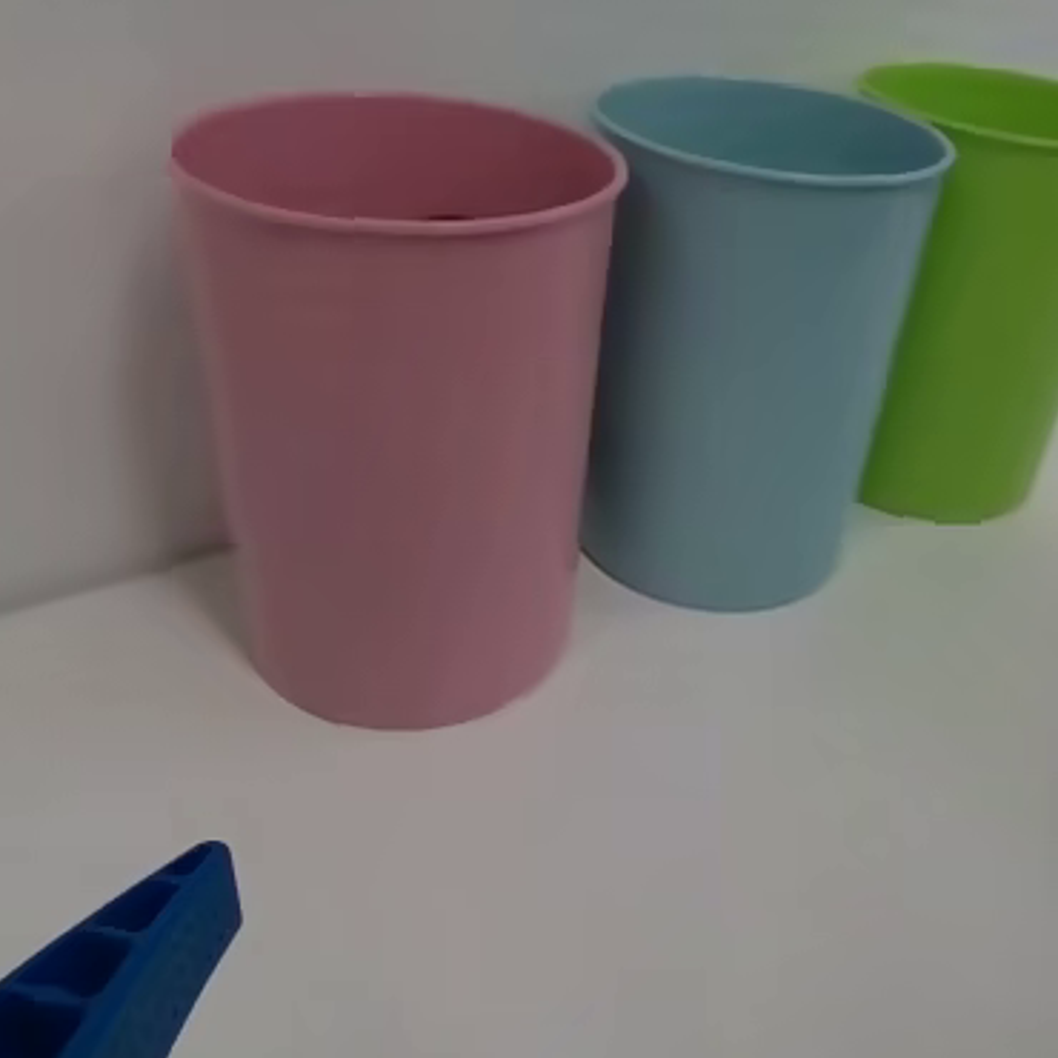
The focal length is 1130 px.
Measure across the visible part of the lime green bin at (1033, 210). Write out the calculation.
True size: about 25.5 cm
Edges: (1009, 72), (1009, 510)
Size in pixels = 510 - 72 = 438 px
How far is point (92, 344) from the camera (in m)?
0.477
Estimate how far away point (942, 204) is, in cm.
55.7
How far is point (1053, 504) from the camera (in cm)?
69.7
